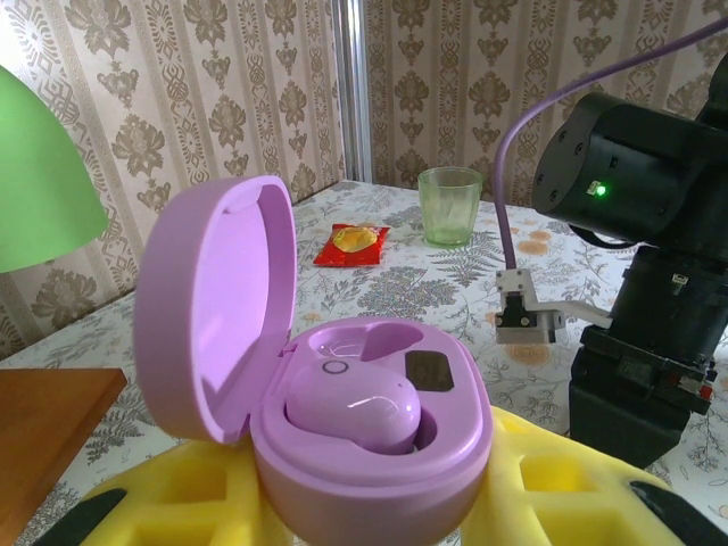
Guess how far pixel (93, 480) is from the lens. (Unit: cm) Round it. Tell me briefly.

The range from the camera to pixel (93, 480) is 32 centimetres.

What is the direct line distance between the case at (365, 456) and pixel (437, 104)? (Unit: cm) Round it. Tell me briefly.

The case at (365, 456) and pixel (437, 104) are 79 centimetres apart.

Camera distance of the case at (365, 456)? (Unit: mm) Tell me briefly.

Seen from the camera, the case at (365, 456) lies at a depth of 59 millimetres.

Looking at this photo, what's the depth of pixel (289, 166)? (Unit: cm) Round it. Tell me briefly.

From where the picture was taken, pixel (289, 166) is about 76 centimetres away.

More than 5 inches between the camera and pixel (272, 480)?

no

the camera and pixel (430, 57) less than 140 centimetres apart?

yes

